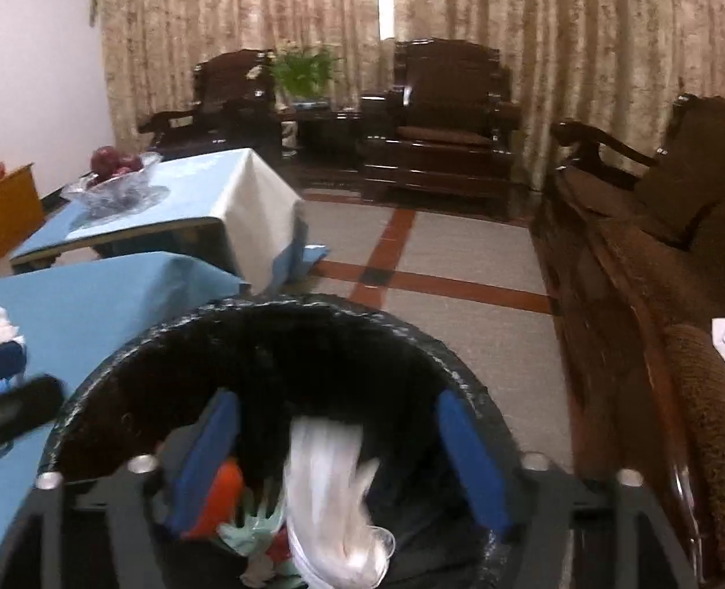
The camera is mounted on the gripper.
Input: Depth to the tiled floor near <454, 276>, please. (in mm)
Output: 1345mm
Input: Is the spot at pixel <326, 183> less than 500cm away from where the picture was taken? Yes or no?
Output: yes
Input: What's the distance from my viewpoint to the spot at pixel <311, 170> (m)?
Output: 2.148m
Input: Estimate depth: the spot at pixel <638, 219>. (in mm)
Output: 988mm
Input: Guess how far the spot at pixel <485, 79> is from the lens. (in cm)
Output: 189.3cm
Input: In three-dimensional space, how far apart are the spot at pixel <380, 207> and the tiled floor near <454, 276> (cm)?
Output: 73.7cm
